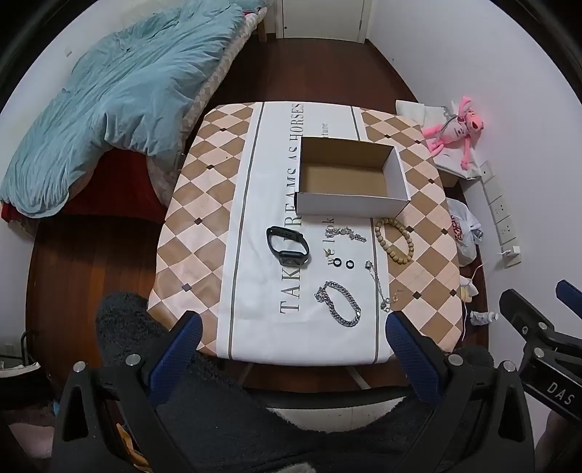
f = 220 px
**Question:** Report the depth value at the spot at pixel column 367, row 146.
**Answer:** 35.6 centimetres

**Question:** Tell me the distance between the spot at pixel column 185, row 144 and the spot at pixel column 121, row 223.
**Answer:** 64.8 centimetres

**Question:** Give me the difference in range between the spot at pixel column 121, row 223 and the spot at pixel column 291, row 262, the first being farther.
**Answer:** 50.5 centimetres

